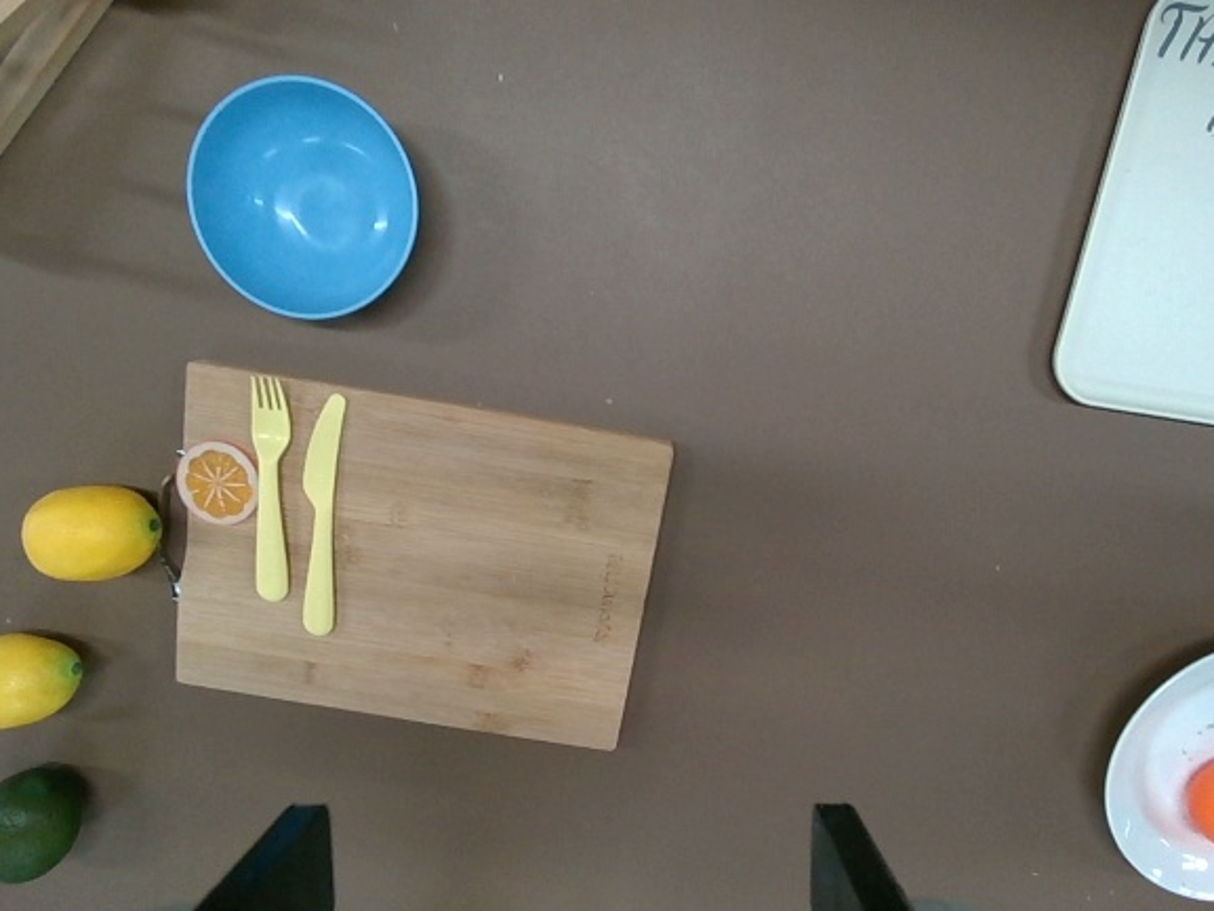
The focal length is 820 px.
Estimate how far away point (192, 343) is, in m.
0.547
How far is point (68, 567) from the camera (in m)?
0.530
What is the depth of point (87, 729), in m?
0.620
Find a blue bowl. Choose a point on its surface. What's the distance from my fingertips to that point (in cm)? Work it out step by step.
Where the fingertips would meet: at (574, 822), depth: about 16.4 cm
Blue bowl: at (304, 190), depth: about 50.9 cm
Forward = object depth - fingertip depth = 50.9 - 16.4 = 34.5 cm
Right of the fingertips: about -19.2 cm
Down from the fingertips: about -26.5 cm
Straight-line distance = sqrt(forward^2 + right^2 + down^2) = sqrt(34.5^2 + (-19.2)^2 + (-26.5)^2) = 47.6 cm
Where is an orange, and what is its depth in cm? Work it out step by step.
Position in the image: (219, 474)
Edges: (177, 482), (257, 482)
Size in the image = 257 - 177 = 80 px
Actual size: about 5.5 cm
Depth = focal length * actual size / size in the image = 820 * 5.5 / 80 = 56.4 cm
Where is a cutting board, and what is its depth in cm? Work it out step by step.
Position in the image: (495, 535)
Edges: (189, 522), (643, 598)
Size in the image = sqrt((643 - 189)^2 + (598 - 522)^2) = 460 px
Actual size: about 32.2 cm
Depth = focal length * actual size / size in the image = 820 * 32.2 / 460 = 57.4 cm
